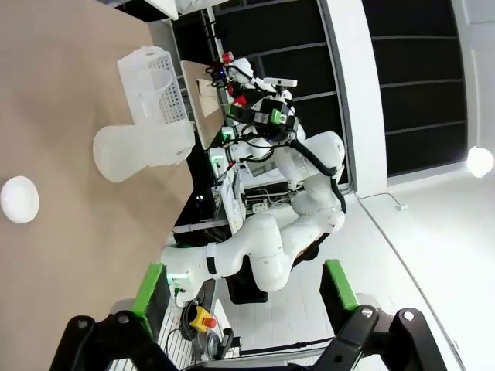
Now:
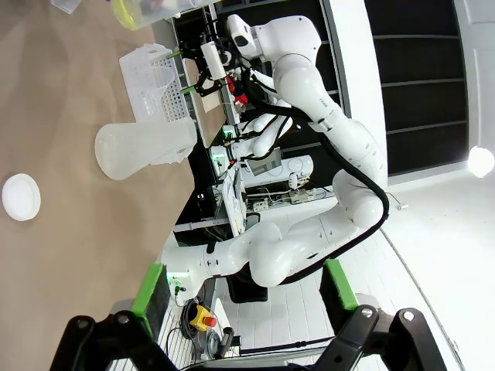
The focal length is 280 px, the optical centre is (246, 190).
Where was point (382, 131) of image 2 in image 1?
[381, 132]
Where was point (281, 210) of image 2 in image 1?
[280, 211]
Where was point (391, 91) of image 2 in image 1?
[390, 92]
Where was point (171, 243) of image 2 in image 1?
[170, 244]
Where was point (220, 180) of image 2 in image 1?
[219, 181]
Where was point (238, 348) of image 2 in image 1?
[238, 349]
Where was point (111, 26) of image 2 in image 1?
[109, 29]
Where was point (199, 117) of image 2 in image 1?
[198, 118]
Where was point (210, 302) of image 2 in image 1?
[210, 303]
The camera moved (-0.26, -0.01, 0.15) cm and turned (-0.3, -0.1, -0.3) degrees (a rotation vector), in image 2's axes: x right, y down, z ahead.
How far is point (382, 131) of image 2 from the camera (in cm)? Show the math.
In image 1: (381, 132)
Lens distortion: too large to triangulate
Depth by eye ≈ 431.6 cm
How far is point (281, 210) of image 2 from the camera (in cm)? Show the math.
In image 1: (280, 211)
Lens distortion: small
With the camera's turn undone = (280, 211) rotated by (0.3, 0.1, 0.3) degrees = (280, 210)
Disparity in x = 280 - 281 = -1 px, too small to triangulate
Depth by eye ≈ 491.9 cm
